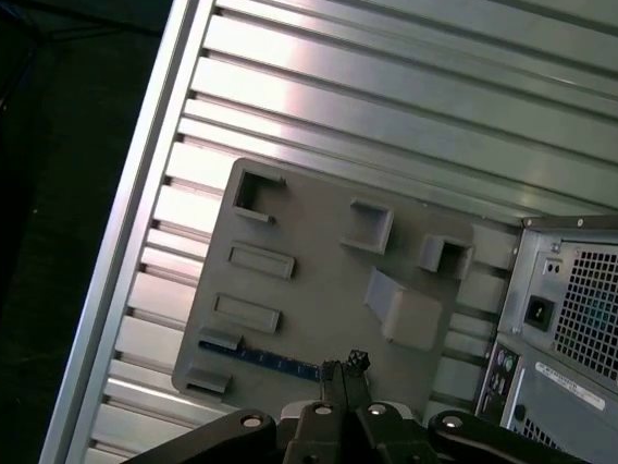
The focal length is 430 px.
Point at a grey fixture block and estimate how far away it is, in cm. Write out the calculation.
Position in the image: (246, 256)
Edge pixels: (230, 251), (292, 269)
Size in pixels = sqrt((292 - 230)**2 + (269 - 251)**2) = 65 px
Actual size ~ 5.5 cm
Depth = focal length * actual size / size in pixels = 430 * 5.5 / 65 = 36.4 cm
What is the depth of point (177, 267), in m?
0.379
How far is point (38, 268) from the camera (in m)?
1.197
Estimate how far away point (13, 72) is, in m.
1.178
